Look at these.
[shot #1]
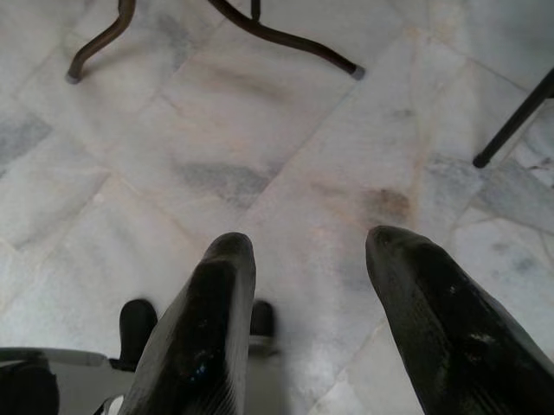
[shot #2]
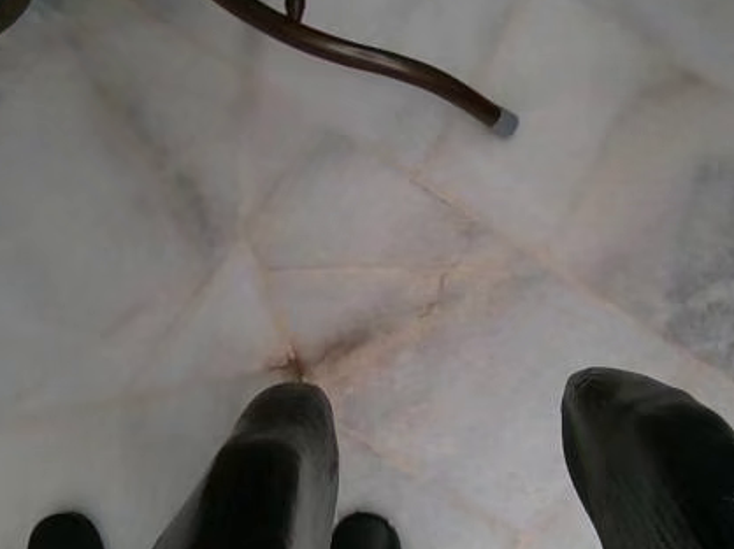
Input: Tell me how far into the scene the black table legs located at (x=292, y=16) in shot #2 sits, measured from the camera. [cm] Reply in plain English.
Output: The black table legs located at (x=292, y=16) in shot #2 sits 62.7 centimeters from the camera.
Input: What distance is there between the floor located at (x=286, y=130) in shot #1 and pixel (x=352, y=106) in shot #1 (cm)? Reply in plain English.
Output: The estimated distance from pixel (x=352, y=106) in shot #1 to the floor located at (x=286, y=130) in shot #1 is 14.2 centimeters.
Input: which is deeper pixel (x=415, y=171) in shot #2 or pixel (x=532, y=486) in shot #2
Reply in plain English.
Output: Out of pixel (x=415, y=171) in shot #2 and pixel (x=532, y=486) in shot #2, the one further from the camera is pixel (x=415, y=171) in shot #2.
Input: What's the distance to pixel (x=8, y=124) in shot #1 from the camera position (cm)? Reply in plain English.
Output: The z-distance from the camera to pixel (x=8, y=124) in shot #1 is 77.6 centimeters.
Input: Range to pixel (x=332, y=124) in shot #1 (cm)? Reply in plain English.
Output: Pixel (x=332, y=124) in shot #1 is at a depth of 70.0 centimeters.
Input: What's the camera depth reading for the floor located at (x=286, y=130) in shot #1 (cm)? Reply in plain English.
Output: The floor located at (x=286, y=130) in shot #1 appears at a camera distance of 70.5 centimeters.
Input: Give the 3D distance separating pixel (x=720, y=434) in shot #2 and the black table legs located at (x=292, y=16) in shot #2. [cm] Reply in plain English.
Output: Pixel (x=720, y=434) in shot #2 and the black table legs located at (x=292, y=16) in shot #2 are 60.8 centimeters apart.
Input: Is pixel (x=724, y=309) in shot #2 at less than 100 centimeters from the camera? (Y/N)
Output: Y
